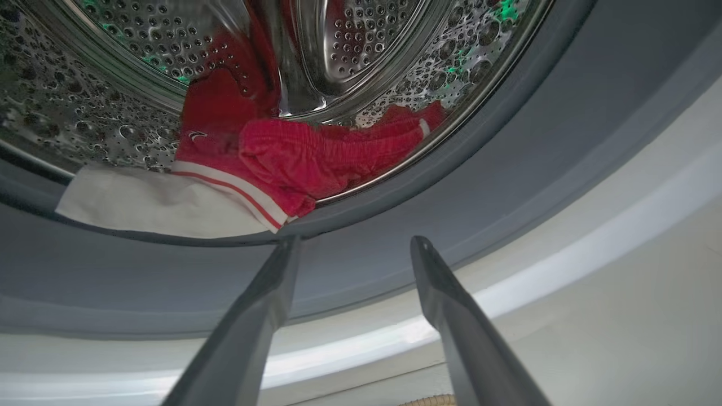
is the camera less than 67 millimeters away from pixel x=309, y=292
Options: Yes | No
No
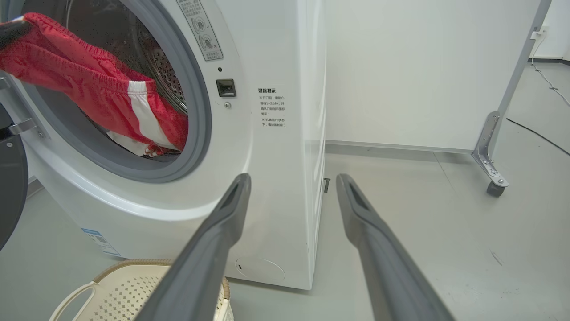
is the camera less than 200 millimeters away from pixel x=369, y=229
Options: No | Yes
Yes
